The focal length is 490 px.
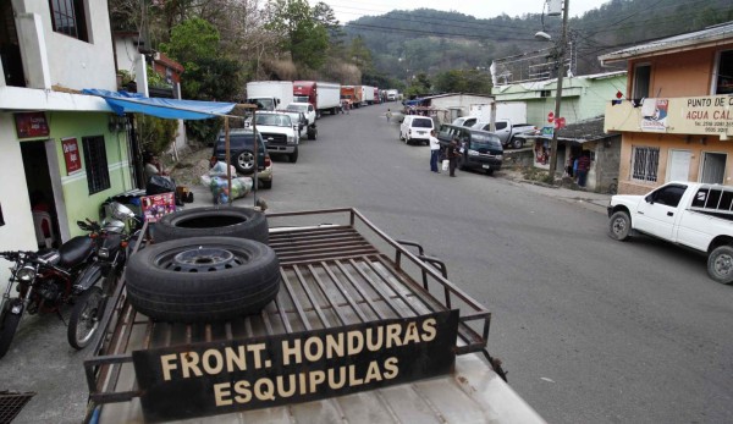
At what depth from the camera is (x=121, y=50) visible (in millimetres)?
15828

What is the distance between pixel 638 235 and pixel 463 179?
30.0 ft

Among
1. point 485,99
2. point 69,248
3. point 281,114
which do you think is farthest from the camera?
point 485,99

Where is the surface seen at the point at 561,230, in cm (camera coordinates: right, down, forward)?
(507, 48, 1288)

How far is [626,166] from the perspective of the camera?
62.4 feet

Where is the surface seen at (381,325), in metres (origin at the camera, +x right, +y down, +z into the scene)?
(0.07, 0.55, 2.41)

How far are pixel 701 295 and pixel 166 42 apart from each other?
30.4 m

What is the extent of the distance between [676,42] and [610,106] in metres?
3.75

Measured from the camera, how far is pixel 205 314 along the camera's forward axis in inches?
98.0

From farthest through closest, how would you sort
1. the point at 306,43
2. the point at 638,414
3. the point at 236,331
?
the point at 306,43 → the point at 638,414 → the point at 236,331

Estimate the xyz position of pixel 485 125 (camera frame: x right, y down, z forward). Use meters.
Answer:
(7.32, -5.33, 30.41)

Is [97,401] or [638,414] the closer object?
[97,401]

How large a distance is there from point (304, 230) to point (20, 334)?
3990mm

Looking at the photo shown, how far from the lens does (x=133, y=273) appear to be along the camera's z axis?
8.57ft

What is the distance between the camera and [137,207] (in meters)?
10.2

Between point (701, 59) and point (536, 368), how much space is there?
14.6 meters

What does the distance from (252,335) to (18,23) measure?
719 centimetres

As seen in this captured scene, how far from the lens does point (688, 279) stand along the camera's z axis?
941 centimetres

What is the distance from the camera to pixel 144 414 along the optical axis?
215 cm

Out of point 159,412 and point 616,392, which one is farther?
point 616,392

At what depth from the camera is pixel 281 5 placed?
176 ft

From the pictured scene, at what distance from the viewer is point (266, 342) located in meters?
2.25

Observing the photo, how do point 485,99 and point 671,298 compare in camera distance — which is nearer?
point 671,298
